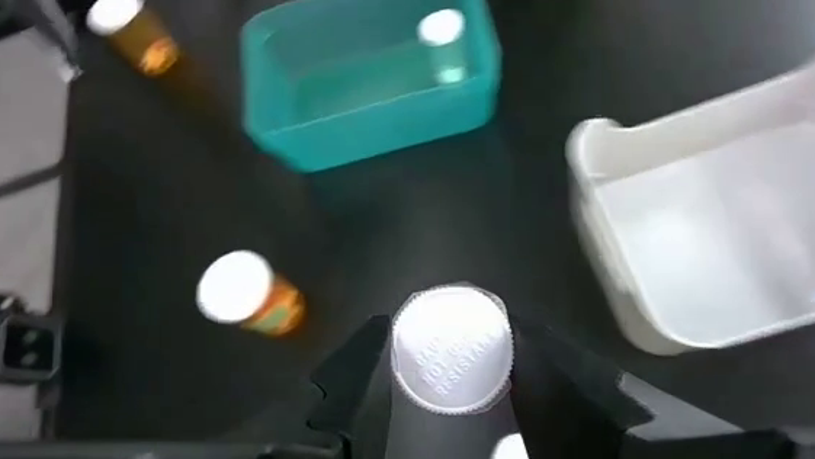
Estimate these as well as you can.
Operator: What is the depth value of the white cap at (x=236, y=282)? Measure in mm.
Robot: 300 mm
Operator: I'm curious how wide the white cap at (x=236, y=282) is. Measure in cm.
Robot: 5.0 cm
